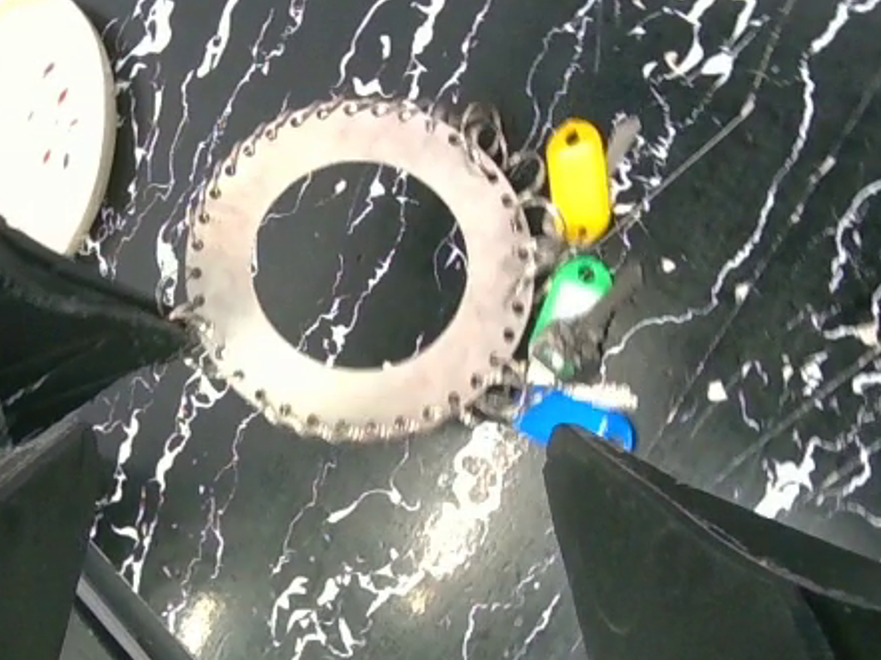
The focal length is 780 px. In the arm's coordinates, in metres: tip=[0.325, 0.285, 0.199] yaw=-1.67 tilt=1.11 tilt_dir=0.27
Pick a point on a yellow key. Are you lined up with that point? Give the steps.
Yellow key: at (575, 148)
Where the gripper would land if lowered vertically: (609, 432)
Gap right in the image ≈ -0.002 m
Gap up in the image ≈ 0.106 m
Image right, in the arm's axes = (cos(yaw), sin(yaw)) = (cos(-1.67), sin(-1.67)) = (-0.099, -0.995)
Image up, in the arm's axes = (-sin(yaw), cos(yaw)) = (0.995, -0.099)
Move = gap right · image right + gap up · image up = -0.002 · (-0.099, -0.995) + 0.106 · (0.995, -0.099) = (0.106, -0.009) m
Goal = tip + move = (0.325, 0.285) + (0.106, -0.009) = (0.431, 0.276) m
Length of the move = √(0.106² + (-0.009)²) = 0.106 m
Lined up (within 0.02 m)? 0.106 ≥ 0.02, so no
